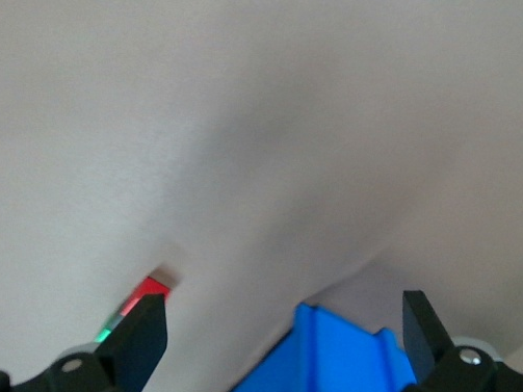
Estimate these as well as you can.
Along the gripper's pointing direction, the red cube located at x=150, y=284 lies ahead of the fingertips by 31.0 cm.
From the end effector fingertips to the bin located at x=330, y=358 it is 32.8 cm.
To line up with the red cube located at x=150, y=284, the gripper must shift left.
